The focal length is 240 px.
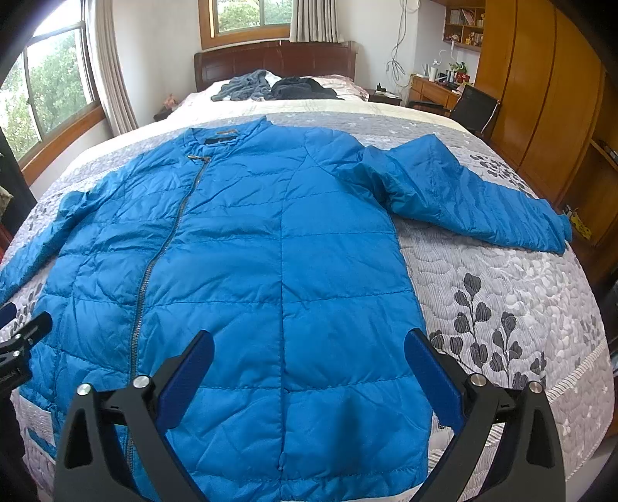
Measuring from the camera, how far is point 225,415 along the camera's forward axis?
122 mm

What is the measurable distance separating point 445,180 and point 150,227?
370mm

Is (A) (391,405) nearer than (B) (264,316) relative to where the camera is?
Yes

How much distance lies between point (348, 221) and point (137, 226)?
0.246 m

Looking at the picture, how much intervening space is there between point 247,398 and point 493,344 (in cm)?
22.2

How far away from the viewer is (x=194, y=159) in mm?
336

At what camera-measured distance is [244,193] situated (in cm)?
26.6

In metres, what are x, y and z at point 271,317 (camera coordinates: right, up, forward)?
(-0.026, -0.039, 0.166)

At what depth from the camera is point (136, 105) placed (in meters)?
1.515

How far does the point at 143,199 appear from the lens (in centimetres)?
27.7

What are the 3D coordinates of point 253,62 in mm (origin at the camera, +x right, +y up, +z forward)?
(-600, 2196, 1858)

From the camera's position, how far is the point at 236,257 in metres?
0.198

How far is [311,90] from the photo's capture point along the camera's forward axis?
2.281 ft

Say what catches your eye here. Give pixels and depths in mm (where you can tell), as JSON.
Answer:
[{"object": "large blue quilted jacket", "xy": [240, 251], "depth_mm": 203}, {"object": "wooden wardrobe", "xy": [541, 97]}]

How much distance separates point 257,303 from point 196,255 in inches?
3.08

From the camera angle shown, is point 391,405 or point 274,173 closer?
point 391,405

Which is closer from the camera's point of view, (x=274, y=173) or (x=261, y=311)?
(x=261, y=311)

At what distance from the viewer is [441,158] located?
10.59 inches
